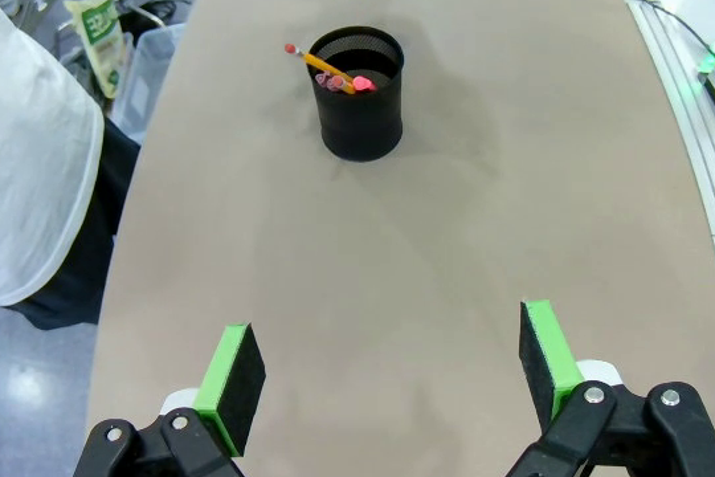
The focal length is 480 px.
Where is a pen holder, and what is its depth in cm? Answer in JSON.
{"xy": [360, 122], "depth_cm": 40.9}
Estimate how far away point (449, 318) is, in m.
0.388
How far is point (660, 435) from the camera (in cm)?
8.2
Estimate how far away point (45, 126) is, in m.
0.507
